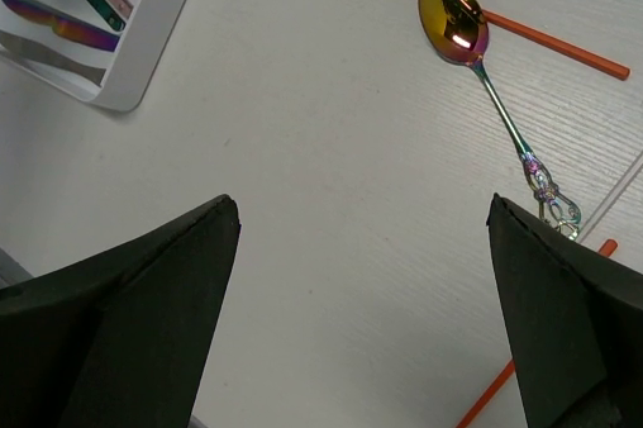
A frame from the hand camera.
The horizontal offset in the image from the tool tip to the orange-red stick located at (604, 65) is 150 millimetres to the right.
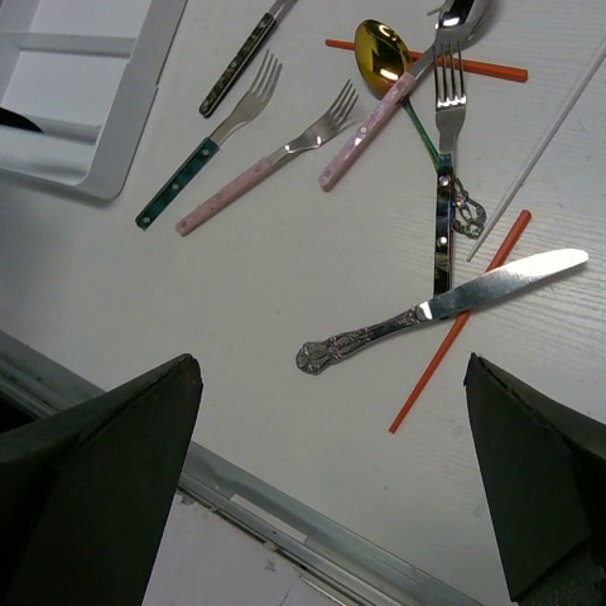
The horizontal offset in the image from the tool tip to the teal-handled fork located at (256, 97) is 89 millimetres to the left.
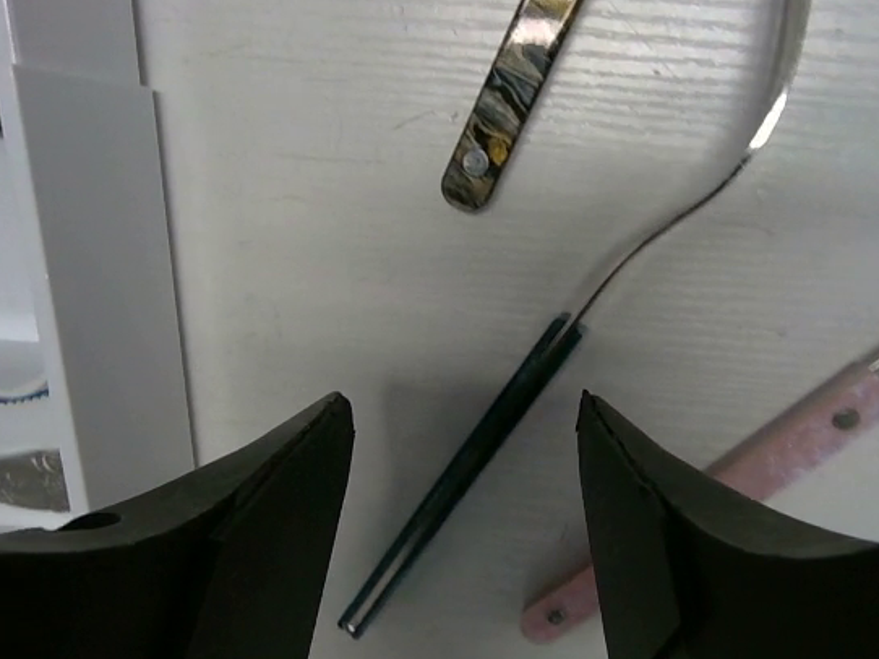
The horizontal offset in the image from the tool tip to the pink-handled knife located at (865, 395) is 94 millimetres to the right.
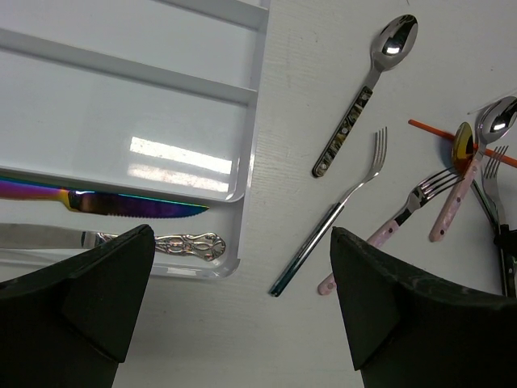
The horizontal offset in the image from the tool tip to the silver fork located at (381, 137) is 151 millimetres to the right.
